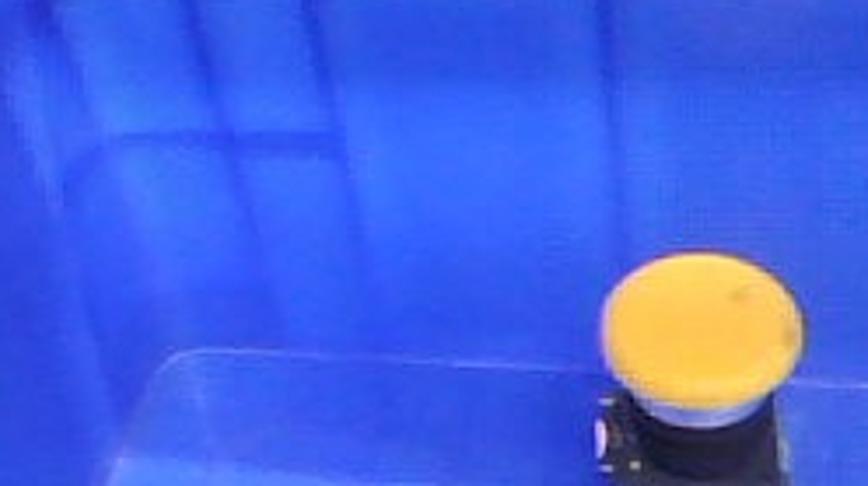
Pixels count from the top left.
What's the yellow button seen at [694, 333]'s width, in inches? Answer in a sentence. For the yellow button seen at [694, 333], the width is 1.4in.
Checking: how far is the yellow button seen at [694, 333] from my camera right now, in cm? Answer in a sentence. From the viewpoint of this photo, the yellow button seen at [694, 333] is 33.0cm away.
